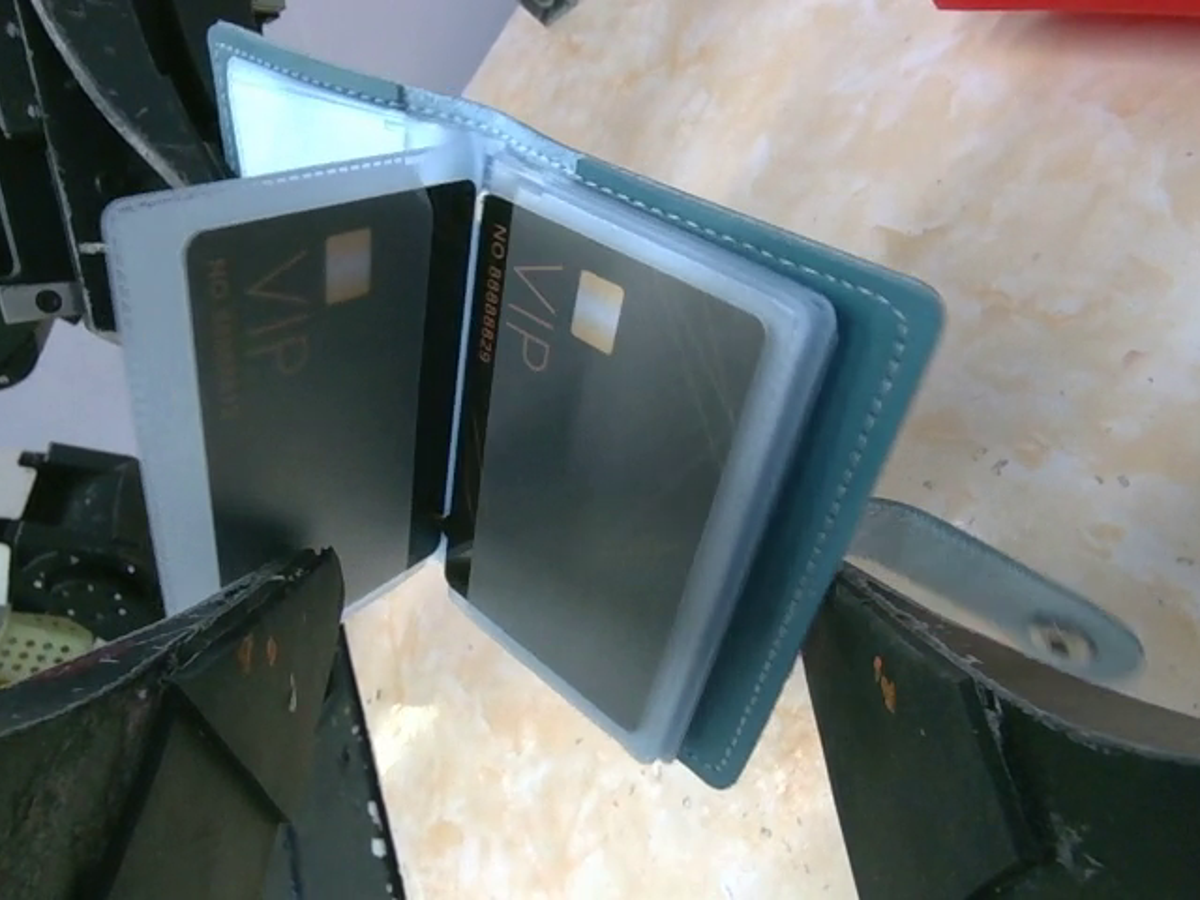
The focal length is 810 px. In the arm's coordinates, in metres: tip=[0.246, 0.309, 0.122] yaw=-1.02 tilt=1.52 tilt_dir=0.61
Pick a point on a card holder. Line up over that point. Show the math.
Card holder: at (314, 113)
Going straight down, the gripper lands at: (560, 567)
Error right in the picture ~ 0.000 m
Error up in the picture ~ 0.070 m
Picture right, in the arm's axes = (cos(yaw), sin(yaw)) = (cos(-1.02), sin(-1.02)) = (0.523, -0.852)
Picture up, in the arm's axes = (-sin(yaw), cos(yaw)) = (0.852, 0.523)
Move = error right * picture right + error up * picture up = 0.000 * (0.523, -0.852) + 0.070 * (0.852, 0.523) = (0.060, 0.037) m
New position = tip + move = (0.246, 0.309) + (0.060, 0.037) = (0.306, 0.346) m
Length of the move = sqrt(0.060**2 + 0.037**2) = 0.070 m
Lined up already (within 0.02 m)? 0.070 >= 0.02, so no
